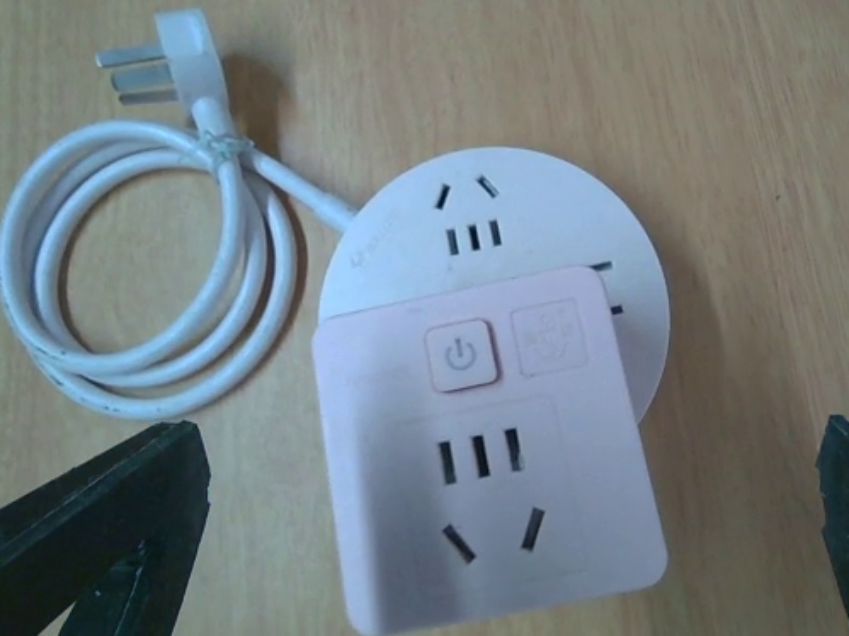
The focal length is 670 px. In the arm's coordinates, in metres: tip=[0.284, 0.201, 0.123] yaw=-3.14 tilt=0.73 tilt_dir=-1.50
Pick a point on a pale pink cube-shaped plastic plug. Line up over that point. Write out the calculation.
Pale pink cube-shaped plastic plug: pixel (490, 449)
Where the gripper would land: (519, 449)
Error right in the image ~ -0.005 m
Error up in the image ~ 0.000 m
Image right, in the arm's axes = (cos(yaw), sin(yaw)) = (cos(-3.14), sin(-3.14)) = (-1.000, -0.002)
Image up, in the arm's axes = (-sin(yaw), cos(yaw)) = (0.002, -1.000)
Move = error right * image right + error up * image up = -0.005 * (-1.000, -0.002) + 0.000 * (0.002, -1.000) = (0.005, 0.000) m
Target = tip + move = (0.284, 0.201) + (0.005, 0.000) = (0.289, 0.201) m
Distance to move = sqrt(0.005**2 + 0.000**2) = 0.005 m
Lined up before the move (within 0.02 m)? 0.005 < 0.02, so yes
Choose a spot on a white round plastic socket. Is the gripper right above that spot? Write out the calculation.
White round plastic socket: pixel (545, 203)
Where the gripper would land: (519, 449)
Error right in the image ~ 0.005 m
Error up in the image ~ 0.065 m
Image right, in the arm's axes = (cos(yaw), sin(yaw)) = (cos(-3.14), sin(-3.14)) = (-1.000, -0.002)
Image up, in the arm's axes = (-sin(yaw), cos(yaw)) = (0.002, -1.000)
Move = error right * image right + error up * image up = 0.005 * (-1.000, -0.002) + 0.065 * (0.002, -1.000) = (-0.005, -0.065) m
Target = tip + move = (0.284, 0.201) + (-0.005, -0.065) = (0.279, 0.136) m
Distance to move = sqrt((-0.005)**2 + (-0.065)**2) = 0.065 m
Lined up (within 0.02 m)? 0.065 >= 0.02, so no
